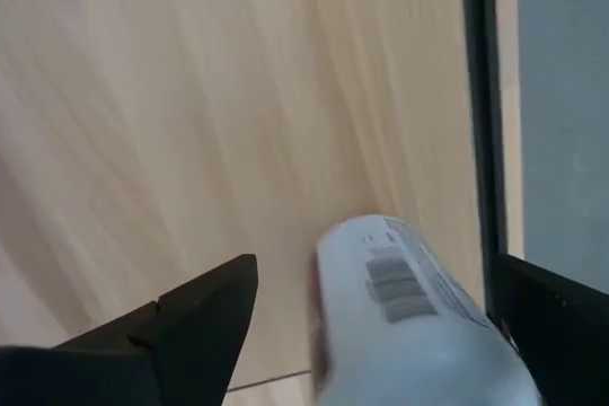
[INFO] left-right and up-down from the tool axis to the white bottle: Right by 0.7 cm and down by 1.4 cm
